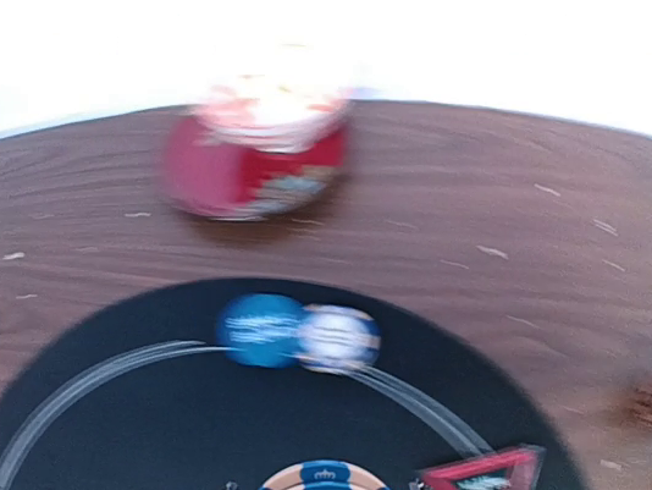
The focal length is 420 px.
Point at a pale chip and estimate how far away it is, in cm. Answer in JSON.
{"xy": [338, 339], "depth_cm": 24.8}
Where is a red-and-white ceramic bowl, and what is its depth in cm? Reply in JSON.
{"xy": [271, 131], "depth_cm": 26.3}
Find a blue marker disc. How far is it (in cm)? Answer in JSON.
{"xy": [259, 329], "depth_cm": 26.0}
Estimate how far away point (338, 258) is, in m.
0.29
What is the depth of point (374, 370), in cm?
24.8
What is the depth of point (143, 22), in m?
0.31
